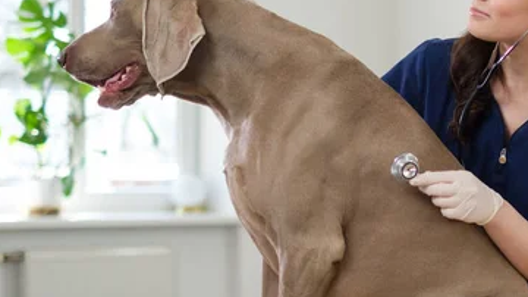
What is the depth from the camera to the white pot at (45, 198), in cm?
431.6
